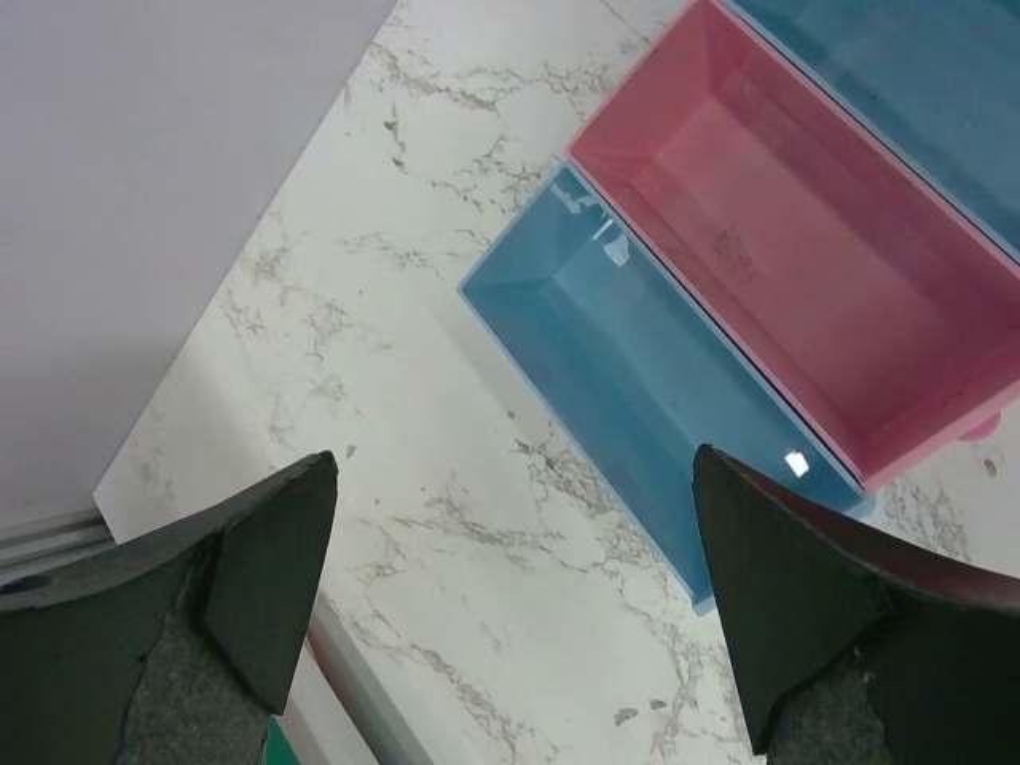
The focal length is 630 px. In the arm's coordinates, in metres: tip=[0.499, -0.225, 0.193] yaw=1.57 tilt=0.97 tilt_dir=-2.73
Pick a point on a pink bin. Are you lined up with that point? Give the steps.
Pink bin: pixel (863, 294)
Spot straight below the gripper: (699, 414)
Error right in the image ~ 0.069 m
Error up in the image ~ 0.052 m
Image right, in the arm's axes = (cos(yaw), sin(yaw)) = (cos(1.57), sin(1.57)) = (0.001, 1.000)
Image up, in the arm's axes = (-sin(yaw), cos(yaw)) = (-1.000, 0.001)
Move = error right * image right + error up * image up = 0.069 * (0.001, 1.000) + 0.052 * (-1.000, 0.001) = (-0.052, 0.069) m
New position = tip + move = (0.499, -0.225) + (-0.052, 0.069) = (0.447, -0.156) m
Length of the move = sqrt((-0.052)**2 + 0.069**2) = 0.086 m
Lined up (within 0.02 m)? 0.086 >= 0.02, so no
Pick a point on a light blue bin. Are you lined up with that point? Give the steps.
Light blue bin: pixel (631, 365)
Spot straight below the gripper: (699, 414)
Error right in the image ~ -0.033 m
Error up in the image ~ 0.023 m
Image right, in the arm's axes = (cos(yaw), sin(yaw)) = (cos(1.57), sin(1.57)) = (0.001, 1.000)
Image up, in the arm's axes = (-sin(yaw), cos(yaw)) = (-1.000, 0.001)
Move = error right * image right + error up * image up = -0.033 * (0.001, 1.000) + 0.023 * (-1.000, 0.001) = (-0.023, -0.033) m
New position = tip + move = (0.499, -0.225) + (-0.023, -0.033) = (0.476, -0.258) m
Length of the move = sqrt((-0.023)**2 + (-0.033)**2) = 0.040 m
Lined up (within 0.02 m)? 0.040 >= 0.02, so no
